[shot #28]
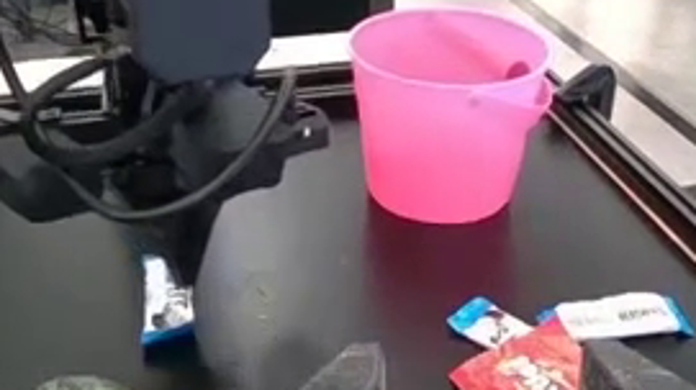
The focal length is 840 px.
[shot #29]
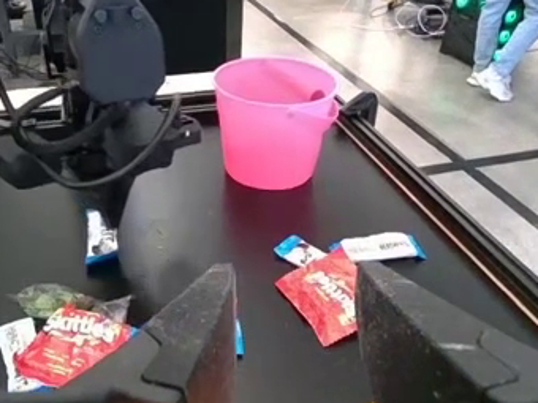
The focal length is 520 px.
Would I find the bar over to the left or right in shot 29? Left.
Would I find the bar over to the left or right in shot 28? Left.
